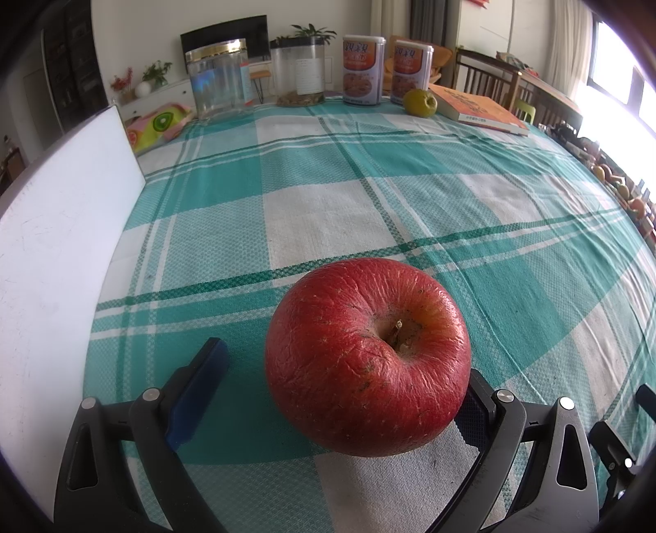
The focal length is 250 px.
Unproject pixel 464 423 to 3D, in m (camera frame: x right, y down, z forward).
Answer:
(0.052, 0.057, 0.072)

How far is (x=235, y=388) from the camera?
102 millimetres

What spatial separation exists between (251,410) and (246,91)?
1.287 ft

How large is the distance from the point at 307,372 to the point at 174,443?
0.161 feet

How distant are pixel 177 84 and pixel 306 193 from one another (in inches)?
106.97

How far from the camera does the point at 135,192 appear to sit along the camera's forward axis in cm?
19.4

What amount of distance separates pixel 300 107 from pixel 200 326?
34.6 centimetres

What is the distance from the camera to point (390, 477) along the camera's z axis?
3.04 inches

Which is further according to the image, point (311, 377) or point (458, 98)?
point (458, 98)

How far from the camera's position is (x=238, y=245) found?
0.155 m

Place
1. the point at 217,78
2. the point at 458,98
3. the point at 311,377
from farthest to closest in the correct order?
1. the point at 458,98
2. the point at 217,78
3. the point at 311,377

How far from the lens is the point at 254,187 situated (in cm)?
19.3

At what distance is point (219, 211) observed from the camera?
0.581 ft

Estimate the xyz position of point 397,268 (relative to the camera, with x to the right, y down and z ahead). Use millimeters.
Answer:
(25, -1, 85)

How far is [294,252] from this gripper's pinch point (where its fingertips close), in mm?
53

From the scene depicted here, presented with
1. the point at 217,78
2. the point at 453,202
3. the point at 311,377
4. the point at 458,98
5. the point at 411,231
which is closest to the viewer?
the point at 311,377

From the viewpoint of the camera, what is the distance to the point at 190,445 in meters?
0.083

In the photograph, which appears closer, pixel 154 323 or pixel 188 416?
pixel 188 416

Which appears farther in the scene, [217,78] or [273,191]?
[217,78]

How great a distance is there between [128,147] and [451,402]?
0.304 metres

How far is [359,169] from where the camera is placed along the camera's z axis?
0.207m

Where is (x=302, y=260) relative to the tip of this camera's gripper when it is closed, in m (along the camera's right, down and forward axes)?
(-0.013, -0.041, 0.016)

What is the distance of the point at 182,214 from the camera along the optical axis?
178 millimetres

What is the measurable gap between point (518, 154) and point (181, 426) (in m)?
0.457

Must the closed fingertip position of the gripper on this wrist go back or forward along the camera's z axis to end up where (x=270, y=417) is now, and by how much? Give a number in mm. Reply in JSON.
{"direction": "back", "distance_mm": 35}

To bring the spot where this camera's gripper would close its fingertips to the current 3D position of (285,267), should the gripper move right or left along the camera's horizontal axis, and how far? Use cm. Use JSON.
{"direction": "left", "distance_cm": 2.2}

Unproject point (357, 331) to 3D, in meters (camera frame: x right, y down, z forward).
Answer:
(0.009, 0.017, 0.068)
